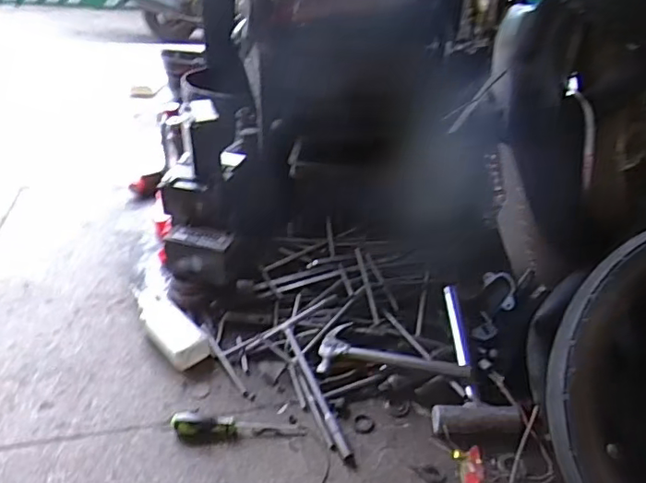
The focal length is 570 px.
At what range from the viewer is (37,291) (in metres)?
1.337

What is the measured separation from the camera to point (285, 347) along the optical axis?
3.791 feet

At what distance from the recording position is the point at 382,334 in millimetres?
1195

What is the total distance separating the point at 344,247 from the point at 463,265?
0.287m

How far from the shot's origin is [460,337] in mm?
1141

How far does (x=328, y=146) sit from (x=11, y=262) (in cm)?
85.2

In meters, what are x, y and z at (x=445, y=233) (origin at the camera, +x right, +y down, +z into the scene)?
(0.295, -0.019, 1.366)

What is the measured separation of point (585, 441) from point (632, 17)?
27.65 inches

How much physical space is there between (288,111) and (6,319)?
787 mm

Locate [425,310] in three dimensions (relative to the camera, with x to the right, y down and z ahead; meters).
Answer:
(0.231, 0.154, 1.270)

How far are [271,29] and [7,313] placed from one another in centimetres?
86.6

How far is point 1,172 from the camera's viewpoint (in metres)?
2.049

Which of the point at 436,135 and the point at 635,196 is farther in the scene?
the point at 436,135

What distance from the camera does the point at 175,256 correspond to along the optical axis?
4.340 feet

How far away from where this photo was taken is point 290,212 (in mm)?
1427

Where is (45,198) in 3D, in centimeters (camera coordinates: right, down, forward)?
(-84.3, -13.1, 172.4)

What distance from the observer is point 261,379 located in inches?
44.04

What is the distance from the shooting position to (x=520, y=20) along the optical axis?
103.6 centimetres

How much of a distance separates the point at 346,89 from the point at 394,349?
0.609 metres

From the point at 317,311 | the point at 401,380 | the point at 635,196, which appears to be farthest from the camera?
the point at 317,311

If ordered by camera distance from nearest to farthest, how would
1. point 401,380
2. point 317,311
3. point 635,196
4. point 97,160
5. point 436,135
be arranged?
point 635,196
point 401,380
point 317,311
point 436,135
point 97,160

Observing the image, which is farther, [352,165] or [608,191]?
[352,165]
